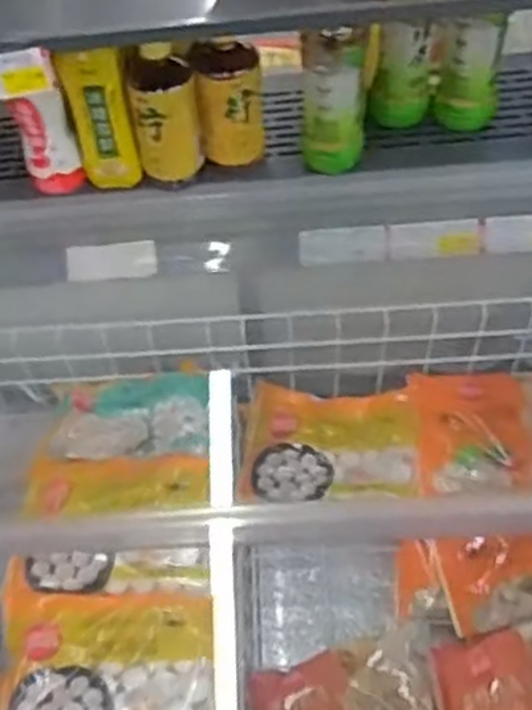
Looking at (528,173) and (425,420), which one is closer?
(528,173)

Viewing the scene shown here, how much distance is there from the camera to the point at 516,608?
3.196 ft

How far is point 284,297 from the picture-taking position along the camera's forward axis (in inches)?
39.86

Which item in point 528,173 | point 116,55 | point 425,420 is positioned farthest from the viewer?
point 425,420

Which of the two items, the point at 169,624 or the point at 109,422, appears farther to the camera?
the point at 109,422

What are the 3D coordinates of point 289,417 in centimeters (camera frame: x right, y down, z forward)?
(2.9, 8.0, 108.0)

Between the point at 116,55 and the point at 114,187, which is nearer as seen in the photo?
the point at 116,55

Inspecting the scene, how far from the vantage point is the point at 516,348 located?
104.6cm

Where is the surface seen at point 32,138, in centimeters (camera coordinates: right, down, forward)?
(-24.6, -22.7, 86.4)

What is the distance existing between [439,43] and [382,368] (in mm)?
397

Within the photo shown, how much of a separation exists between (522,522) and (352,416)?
32.1 cm

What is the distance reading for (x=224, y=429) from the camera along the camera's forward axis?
2.881 m

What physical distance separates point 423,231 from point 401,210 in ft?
0.124

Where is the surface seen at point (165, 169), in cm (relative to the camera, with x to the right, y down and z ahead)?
(-10.9, -20.0, 89.8)

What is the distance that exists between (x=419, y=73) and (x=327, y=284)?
255 millimetres

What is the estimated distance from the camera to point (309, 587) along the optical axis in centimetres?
109.6

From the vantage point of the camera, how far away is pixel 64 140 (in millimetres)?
878

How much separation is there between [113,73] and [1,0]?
12.1 cm

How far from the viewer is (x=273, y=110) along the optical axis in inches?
38.15

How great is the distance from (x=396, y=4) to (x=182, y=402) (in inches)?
20.39

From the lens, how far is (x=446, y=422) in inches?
40.88

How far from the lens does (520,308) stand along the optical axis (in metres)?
0.997

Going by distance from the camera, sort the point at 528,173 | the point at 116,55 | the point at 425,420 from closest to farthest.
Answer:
1. the point at 116,55
2. the point at 528,173
3. the point at 425,420
